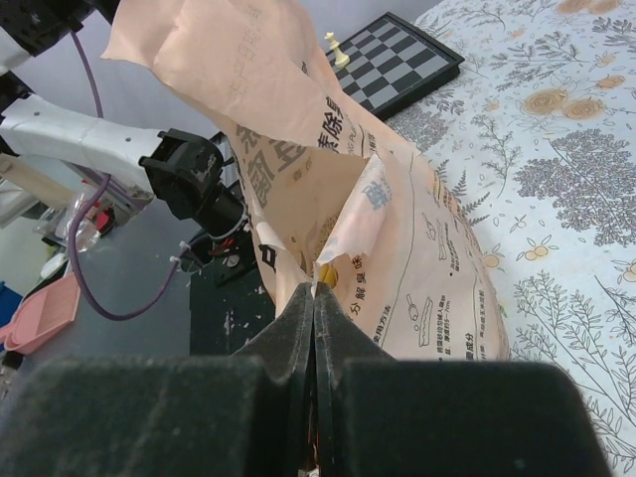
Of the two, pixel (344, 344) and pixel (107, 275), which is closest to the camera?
Pixel (344, 344)
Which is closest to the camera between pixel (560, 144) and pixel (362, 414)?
Pixel (362, 414)
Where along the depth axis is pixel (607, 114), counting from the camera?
About 34.6 cm
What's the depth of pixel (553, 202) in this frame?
About 32.0 cm
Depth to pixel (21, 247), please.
About 249.5 cm
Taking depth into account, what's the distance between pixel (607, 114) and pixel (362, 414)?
About 42.5 cm
